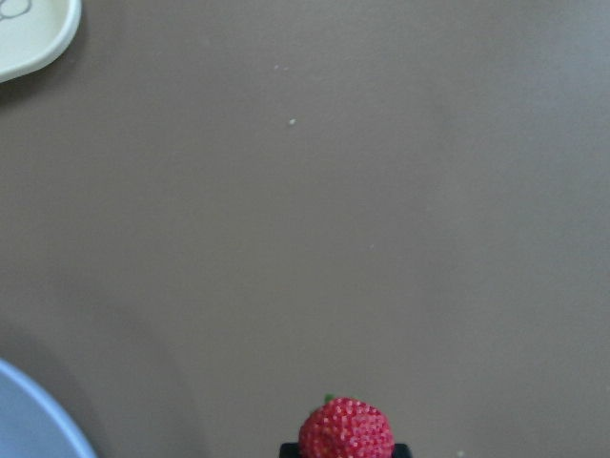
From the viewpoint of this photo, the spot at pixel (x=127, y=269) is 0.224 m away.
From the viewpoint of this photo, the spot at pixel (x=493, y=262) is 0.210 m away.
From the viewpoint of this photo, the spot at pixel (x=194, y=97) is 0.226 m away.
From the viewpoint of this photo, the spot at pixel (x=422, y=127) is 0.217 m away.
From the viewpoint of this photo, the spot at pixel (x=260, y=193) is 0.221 m away.
